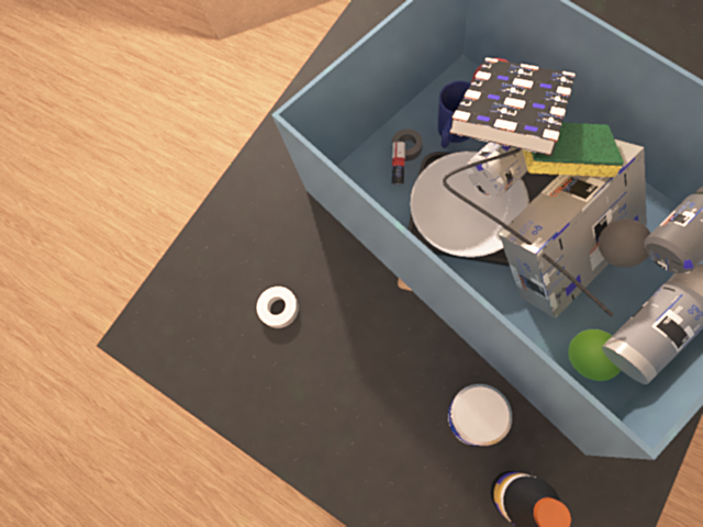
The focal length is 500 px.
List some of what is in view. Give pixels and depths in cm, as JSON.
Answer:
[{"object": "bowl", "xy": [458, 217], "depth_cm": 83.0}, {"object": "book", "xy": [514, 105], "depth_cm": 64.6}]

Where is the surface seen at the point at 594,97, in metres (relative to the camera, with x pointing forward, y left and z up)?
(0.769, -0.371, 0.254)

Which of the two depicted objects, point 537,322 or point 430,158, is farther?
point 430,158

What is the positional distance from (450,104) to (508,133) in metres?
0.298

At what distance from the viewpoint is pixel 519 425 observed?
722 mm

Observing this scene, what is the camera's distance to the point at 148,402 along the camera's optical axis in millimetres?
1497

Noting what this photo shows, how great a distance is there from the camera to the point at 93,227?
68.01 inches

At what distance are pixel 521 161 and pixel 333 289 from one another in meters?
0.348

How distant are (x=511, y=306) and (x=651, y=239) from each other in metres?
0.223

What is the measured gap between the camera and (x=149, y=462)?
4.715 feet

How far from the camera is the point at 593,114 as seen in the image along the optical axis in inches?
31.38

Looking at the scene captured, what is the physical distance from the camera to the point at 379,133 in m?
0.912

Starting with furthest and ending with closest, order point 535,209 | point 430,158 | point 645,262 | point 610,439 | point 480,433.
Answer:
point 430,158, point 645,262, point 535,209, point 480,433, point 610,439

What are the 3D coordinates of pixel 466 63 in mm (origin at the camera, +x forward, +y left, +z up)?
(939, -214, 373)

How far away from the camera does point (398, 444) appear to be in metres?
0.735

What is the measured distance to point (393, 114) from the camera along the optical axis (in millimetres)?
918

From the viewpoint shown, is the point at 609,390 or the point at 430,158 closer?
the point at 609,390

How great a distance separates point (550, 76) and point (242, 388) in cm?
64.7
